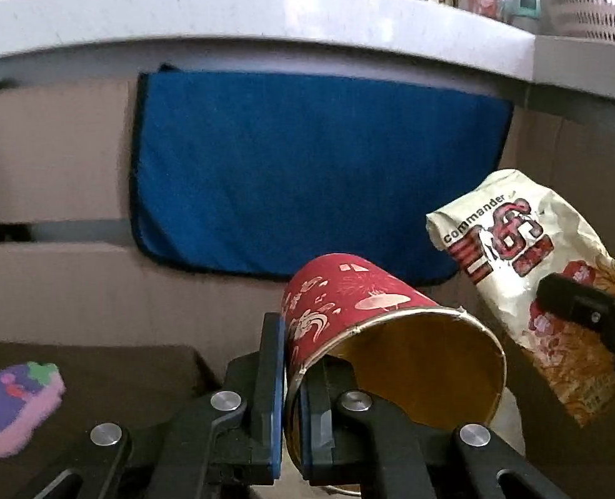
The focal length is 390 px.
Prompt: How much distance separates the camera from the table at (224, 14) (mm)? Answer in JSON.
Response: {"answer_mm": 243}

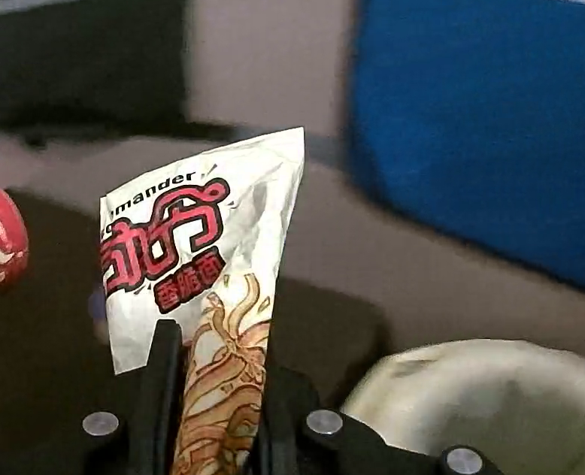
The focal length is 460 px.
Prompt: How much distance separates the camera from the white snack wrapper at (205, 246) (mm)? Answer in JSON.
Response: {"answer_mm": 126}

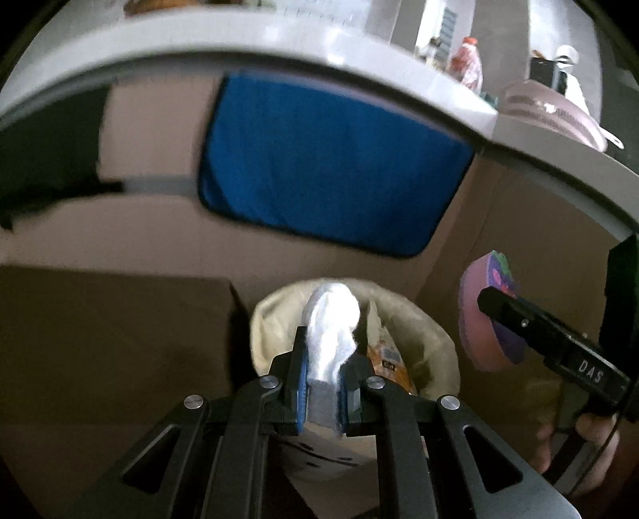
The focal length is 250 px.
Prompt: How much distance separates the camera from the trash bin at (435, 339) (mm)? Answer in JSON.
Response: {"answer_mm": 286}

